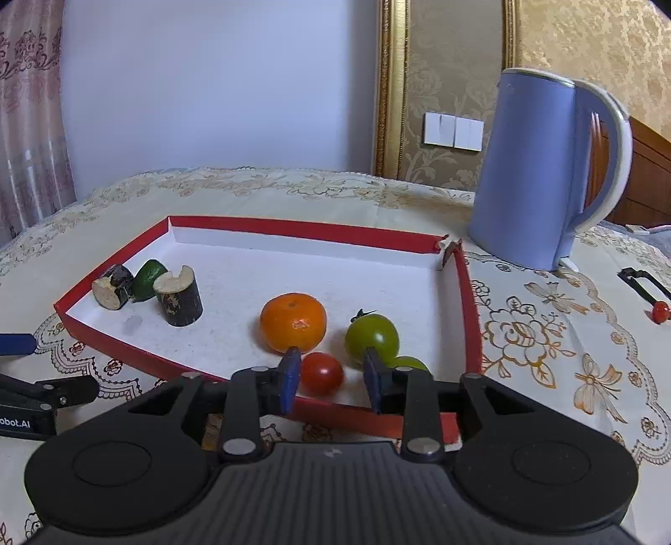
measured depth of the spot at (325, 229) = 301 millimetres
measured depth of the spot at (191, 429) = 67 millimetres
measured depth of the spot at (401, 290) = 266 millimetres
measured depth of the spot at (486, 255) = 337 millimetres
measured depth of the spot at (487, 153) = 329 millimetres
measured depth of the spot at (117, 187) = 591 millimetres
